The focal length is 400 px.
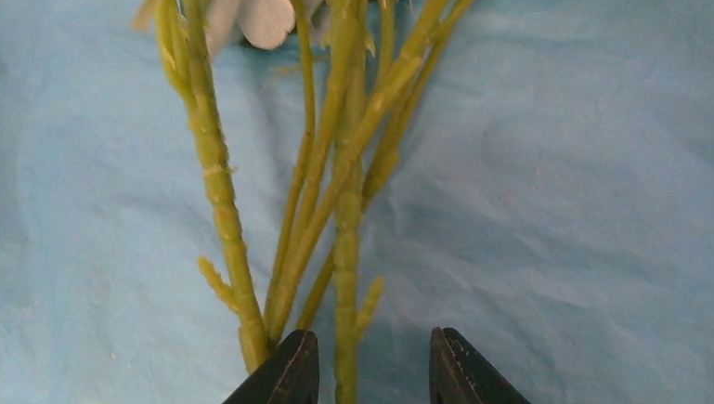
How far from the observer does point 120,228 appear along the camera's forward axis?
13.1 centimetres

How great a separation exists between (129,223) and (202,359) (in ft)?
0.166

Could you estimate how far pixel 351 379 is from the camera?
9.6 cm

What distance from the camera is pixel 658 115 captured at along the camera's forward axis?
0.086 metres

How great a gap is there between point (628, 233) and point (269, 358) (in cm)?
8.0

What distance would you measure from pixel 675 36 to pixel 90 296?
0.178m

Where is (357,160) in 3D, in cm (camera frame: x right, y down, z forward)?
(0.0, -1.0, 9.3)

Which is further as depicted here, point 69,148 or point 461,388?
point 69,148

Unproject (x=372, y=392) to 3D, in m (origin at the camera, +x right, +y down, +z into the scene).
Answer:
(0.004, 0.047, 0.098)

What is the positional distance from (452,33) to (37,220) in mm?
153

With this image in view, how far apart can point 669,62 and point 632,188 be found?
0.030 meters

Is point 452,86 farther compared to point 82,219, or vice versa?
point 82,219

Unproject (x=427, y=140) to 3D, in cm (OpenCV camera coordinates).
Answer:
(1.8, -1.6, 10.3)

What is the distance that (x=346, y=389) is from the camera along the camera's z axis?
96 mm

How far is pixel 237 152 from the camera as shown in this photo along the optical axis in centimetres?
12.1

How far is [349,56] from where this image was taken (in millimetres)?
92

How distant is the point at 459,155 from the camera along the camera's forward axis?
9.9 cm

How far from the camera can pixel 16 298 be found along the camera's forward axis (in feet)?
0.469

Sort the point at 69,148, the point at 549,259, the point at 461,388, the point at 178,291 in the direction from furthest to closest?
the point at 69,148
the point at 178,291
the point at 549,259
the point at 461,388

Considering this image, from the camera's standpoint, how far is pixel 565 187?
0.296 feet

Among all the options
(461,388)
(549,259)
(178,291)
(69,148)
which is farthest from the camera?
(69,148)

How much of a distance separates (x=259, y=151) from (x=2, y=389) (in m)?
0.122

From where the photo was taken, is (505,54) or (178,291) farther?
(178,291)
